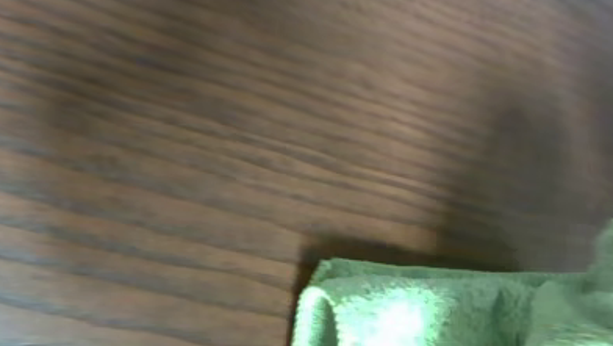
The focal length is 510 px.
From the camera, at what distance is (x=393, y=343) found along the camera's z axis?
181 mm

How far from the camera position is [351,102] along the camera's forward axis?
0.205 meters

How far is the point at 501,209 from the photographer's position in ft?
0.822

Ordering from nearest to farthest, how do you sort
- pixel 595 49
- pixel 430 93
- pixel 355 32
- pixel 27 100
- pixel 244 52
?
pixel 27 100
pixel 244 52
pixel 355 32
pixel 430 93
pixel 595 49

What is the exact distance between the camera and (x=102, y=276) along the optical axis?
0.157 metres

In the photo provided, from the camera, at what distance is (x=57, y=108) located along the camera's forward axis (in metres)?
0.149

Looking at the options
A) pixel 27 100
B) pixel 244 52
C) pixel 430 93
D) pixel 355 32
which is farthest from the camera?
pixel 430 93

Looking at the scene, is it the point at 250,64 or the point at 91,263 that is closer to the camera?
the point at 91,263

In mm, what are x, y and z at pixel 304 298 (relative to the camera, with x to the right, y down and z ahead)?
(-1, 45, 181)

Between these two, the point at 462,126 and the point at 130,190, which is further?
the point at 462,126

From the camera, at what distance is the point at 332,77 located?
0.200 m

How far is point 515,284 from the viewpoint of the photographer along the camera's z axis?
0.209 m

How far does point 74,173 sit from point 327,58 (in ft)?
0.335

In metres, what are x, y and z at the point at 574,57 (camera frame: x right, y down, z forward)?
(0.131, -0.056, 0.273)

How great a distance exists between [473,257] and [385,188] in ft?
0.200

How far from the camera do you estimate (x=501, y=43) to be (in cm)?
24.6

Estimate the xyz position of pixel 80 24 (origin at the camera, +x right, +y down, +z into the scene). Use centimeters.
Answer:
(-7.0, -4.6, 15.2)

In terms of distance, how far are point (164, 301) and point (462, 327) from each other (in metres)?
0.109

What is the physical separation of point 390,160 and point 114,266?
11.7 centimetres

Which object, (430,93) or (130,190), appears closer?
(130,190)

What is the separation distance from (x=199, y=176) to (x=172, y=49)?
43 mm

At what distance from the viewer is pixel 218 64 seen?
0.176m

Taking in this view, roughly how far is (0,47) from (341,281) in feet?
0.439
